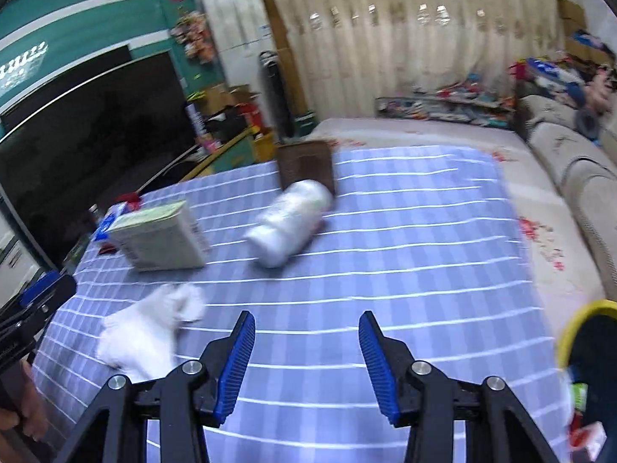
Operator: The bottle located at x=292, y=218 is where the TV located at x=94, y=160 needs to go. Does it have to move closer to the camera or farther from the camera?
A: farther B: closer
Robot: B
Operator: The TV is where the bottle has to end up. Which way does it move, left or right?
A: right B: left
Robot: B
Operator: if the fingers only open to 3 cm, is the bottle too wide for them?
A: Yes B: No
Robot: A
